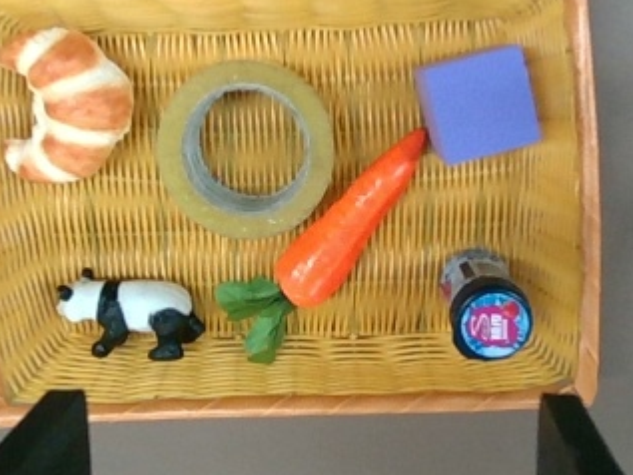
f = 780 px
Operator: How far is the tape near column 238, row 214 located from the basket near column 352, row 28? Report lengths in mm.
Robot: About 145 millimeters
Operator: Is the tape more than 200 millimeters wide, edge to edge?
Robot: No
